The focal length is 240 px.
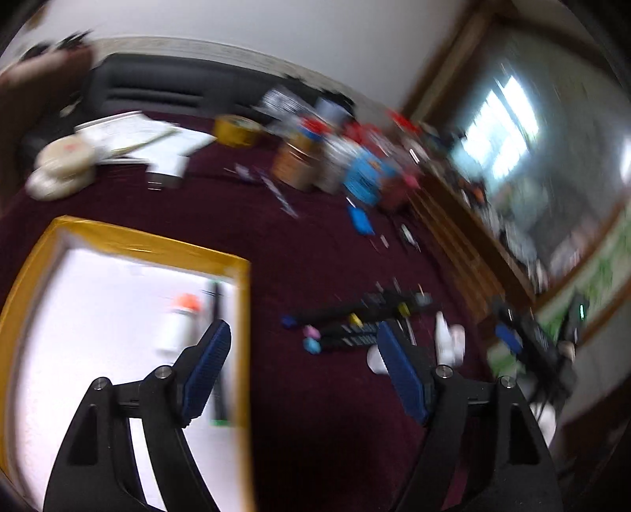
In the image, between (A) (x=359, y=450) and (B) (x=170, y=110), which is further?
(B) (x=170, y=110)

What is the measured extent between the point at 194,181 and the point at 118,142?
20.1 cm

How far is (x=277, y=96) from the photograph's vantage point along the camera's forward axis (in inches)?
46.39

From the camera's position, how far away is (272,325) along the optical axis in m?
0.26

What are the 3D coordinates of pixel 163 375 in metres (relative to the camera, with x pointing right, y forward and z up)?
(-0.048, 0.067, -0.040)

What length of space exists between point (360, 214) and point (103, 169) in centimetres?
50.0

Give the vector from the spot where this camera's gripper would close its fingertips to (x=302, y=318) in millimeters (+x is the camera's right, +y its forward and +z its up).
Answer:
(-1, 133, -31)

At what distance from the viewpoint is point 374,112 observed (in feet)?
5.30

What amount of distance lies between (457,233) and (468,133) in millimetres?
783

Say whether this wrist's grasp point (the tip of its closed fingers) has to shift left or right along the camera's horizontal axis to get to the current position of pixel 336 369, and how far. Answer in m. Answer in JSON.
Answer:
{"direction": "right", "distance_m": 0.038}

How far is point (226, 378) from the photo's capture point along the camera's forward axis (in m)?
0.19

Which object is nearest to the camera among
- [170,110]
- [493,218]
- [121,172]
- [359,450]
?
[359,450]

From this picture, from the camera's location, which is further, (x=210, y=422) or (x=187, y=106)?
(x=187, y=106)

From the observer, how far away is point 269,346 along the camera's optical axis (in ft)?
0.78

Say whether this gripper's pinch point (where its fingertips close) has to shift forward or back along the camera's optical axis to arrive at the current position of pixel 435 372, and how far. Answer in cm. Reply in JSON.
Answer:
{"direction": "back", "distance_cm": 6.0}

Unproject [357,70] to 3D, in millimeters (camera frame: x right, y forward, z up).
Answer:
(387, 1324, 1354)

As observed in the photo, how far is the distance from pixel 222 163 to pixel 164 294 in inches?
12.29

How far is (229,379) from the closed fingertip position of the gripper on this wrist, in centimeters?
11.1

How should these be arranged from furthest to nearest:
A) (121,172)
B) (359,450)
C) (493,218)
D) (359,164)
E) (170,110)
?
(170,110) > (493,218) > (359,164) > (121,172) > (359,450)

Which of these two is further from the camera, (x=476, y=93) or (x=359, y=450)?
(x=476, y=93)

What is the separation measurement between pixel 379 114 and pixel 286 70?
809 millimetres

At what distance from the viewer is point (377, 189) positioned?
1.622 ft

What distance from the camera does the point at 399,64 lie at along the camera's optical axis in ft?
4.19

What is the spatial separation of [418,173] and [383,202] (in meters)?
0.12

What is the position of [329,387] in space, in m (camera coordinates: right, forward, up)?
(0.027, 0.231, -0.134)

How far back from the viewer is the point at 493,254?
0.81 meters

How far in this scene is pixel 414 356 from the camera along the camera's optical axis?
0.08 m
